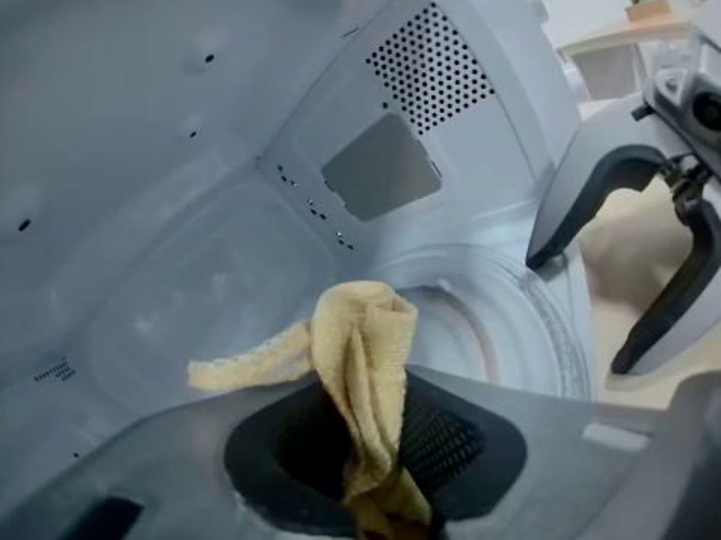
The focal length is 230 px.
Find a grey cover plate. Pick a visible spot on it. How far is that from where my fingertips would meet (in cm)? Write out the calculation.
Where the fingertips would meet: pixel (385, 359), depth ≈ 11.0 cm
Grey cover plate: pixel (379, 168), depth ≈ 18.4 cm
Ahead = object depth − fingertip depth = 18.4 − 11.0 = 7.4 cm
Right of the fingertips ≈ 0.0 cm
Down from the fingertips ≈ -12.7 cm
Straight-line distance = √(ahead² + right² + down²) = √(7.4² + 0.0² + (-12.7)²) = 14.7 cm
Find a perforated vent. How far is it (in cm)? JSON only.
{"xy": [424, 71], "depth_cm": 11.7}
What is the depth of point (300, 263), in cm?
28.1
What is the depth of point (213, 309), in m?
0.20
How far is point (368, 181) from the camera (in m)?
0.20
